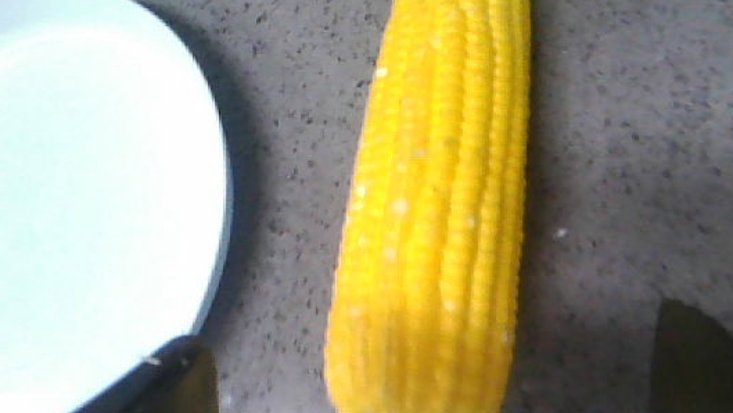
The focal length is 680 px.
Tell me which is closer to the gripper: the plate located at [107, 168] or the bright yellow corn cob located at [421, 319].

the bright yellow corn cob

